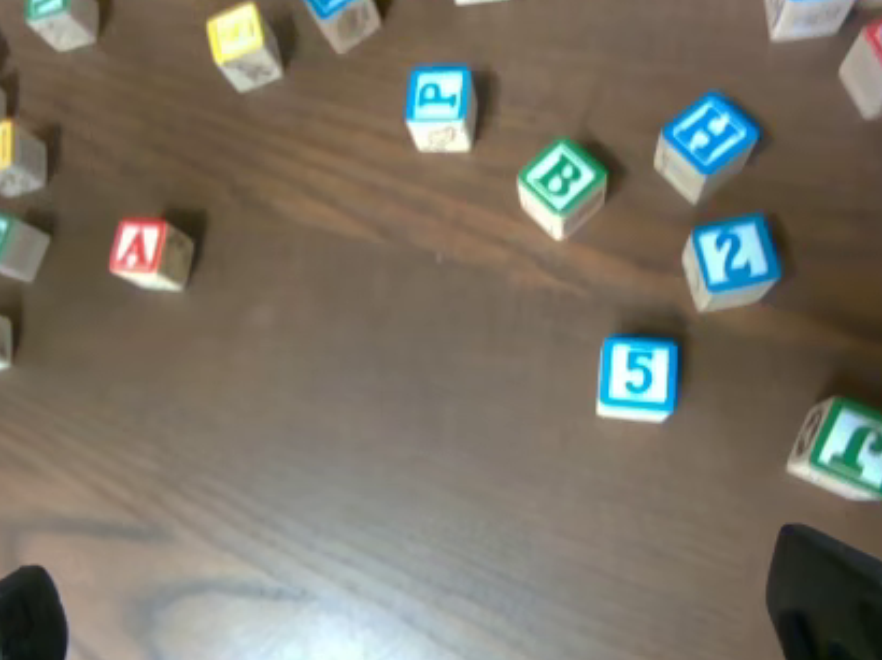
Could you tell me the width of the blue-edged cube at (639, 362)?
1.2 inches
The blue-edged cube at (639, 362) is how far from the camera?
11.4 inches
